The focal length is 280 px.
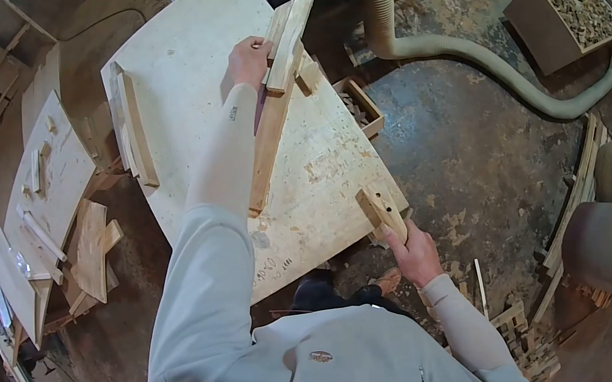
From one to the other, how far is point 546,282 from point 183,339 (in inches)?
80.61

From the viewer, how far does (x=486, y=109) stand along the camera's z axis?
1.413 metres

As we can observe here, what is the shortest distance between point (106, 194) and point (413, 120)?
208.4 cm

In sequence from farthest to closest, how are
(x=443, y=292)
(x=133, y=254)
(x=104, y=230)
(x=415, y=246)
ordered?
(x=133, y=254)
(x=104, y=230)
(x=415, y=246)
(x=443, y=292)

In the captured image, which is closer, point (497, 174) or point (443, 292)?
point (443, 292)

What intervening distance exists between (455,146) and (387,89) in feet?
1.679

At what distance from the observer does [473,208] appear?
1.402 metres

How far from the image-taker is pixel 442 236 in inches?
56.64

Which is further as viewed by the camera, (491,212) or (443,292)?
(491,212)

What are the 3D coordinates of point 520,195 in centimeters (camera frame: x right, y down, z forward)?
(130.0, 2.2, 134.5)

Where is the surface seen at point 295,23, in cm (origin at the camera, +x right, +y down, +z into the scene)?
(-2.8, -36.9, 53.8)

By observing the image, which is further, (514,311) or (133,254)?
(133,254)

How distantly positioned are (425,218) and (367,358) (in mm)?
1309

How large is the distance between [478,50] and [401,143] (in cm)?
87.8

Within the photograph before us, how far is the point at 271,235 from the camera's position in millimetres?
586

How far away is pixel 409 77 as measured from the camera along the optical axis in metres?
1.466

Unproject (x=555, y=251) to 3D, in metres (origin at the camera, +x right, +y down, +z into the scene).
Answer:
(1.533, 0.380, 1.195)

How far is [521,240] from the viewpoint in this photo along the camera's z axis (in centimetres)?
135.2

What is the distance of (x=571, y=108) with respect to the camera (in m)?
1.248

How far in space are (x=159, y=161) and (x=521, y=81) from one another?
202.9 centimetres

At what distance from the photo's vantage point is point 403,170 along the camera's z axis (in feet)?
4.800

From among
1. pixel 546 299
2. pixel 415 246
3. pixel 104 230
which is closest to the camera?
pixel 415 246

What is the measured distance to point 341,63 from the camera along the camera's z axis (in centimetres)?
131.1
